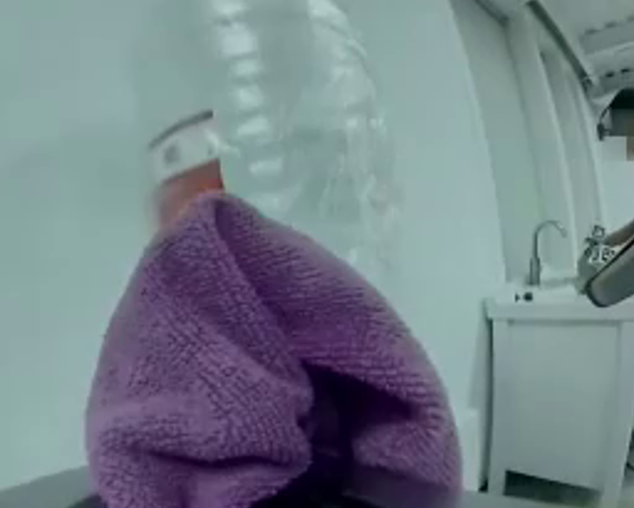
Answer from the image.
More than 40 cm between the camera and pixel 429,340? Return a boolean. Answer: true
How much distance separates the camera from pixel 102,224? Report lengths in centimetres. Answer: 47.1 cm
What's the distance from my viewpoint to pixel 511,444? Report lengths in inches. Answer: 50.1 in
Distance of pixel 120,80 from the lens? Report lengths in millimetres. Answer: 506 mm
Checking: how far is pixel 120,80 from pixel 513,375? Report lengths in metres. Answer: 1.446 m
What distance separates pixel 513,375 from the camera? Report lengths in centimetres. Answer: 127.3 cm
